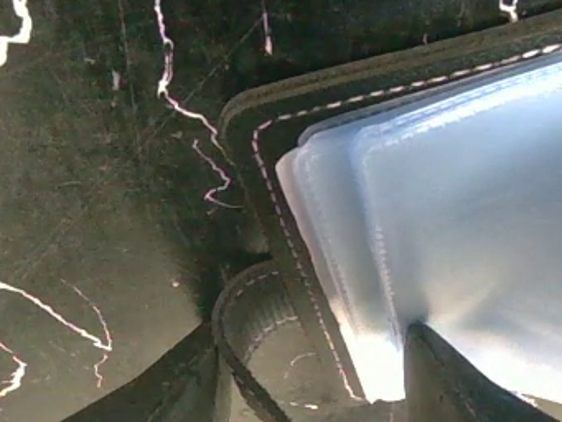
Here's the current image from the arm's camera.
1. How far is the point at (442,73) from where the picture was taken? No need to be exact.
About 0.09 metres
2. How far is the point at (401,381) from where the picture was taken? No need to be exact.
About 0.16 metres
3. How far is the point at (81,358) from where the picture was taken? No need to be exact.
About 0.15 metres
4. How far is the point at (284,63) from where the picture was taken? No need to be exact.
About 0.10 metres
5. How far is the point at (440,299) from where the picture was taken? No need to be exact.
About 0.13 metres
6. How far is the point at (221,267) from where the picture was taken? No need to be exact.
About 0.13 metres
